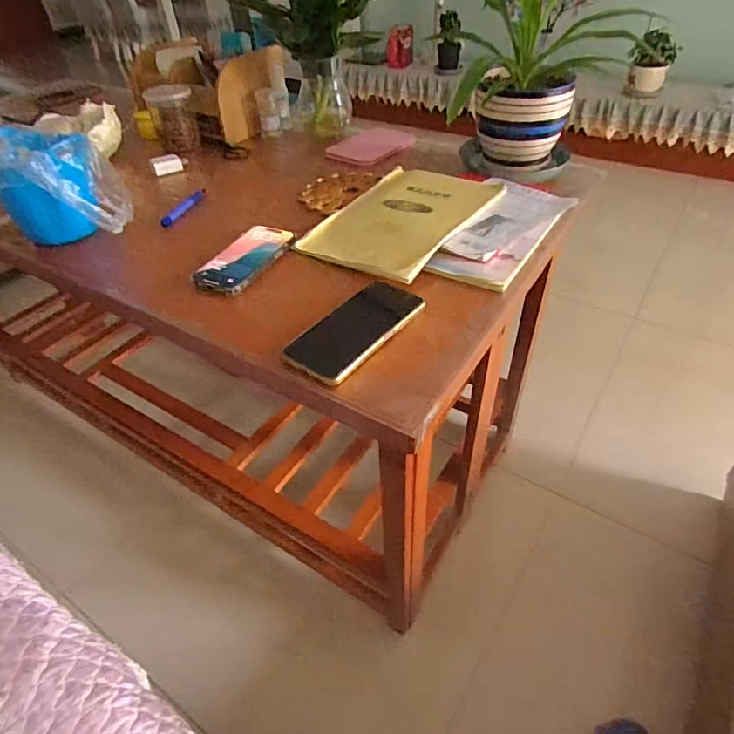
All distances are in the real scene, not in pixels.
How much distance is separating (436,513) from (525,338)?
40.9cm

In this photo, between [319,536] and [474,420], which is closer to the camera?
[474,420]

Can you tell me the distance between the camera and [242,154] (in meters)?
0.950

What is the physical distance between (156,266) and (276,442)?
1.807 ft

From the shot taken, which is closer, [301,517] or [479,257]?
[479,257]

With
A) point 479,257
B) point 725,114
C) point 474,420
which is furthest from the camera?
point 725,114

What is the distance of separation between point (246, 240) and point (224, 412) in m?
1.016

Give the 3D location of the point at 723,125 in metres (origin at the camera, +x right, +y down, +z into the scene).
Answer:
(1.563, -1.056, 2.163)

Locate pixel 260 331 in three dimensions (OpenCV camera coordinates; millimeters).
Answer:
(-117, -39, 543)

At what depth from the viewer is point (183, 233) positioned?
70.8cm

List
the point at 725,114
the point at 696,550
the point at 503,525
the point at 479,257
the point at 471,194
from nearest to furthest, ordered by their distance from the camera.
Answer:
the point at 479,257 → the point at 471,194 → the point at 696,550 → the point at 503,525 → the point at 725,114

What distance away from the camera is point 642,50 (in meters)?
2.261

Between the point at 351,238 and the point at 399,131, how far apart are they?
0.430 meters

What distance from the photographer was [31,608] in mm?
653

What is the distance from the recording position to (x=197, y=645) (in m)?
1.101

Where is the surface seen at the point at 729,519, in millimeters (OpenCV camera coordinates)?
(754, 317, 1028)

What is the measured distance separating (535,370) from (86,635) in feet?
4.701

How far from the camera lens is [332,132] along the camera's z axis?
1.001m

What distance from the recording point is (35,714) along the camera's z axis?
55.2cm

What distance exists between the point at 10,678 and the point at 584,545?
3.544 ft

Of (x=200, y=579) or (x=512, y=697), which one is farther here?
(x=200, y=579)

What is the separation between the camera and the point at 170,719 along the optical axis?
58.5 centimetres

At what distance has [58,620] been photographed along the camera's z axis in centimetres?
65.1
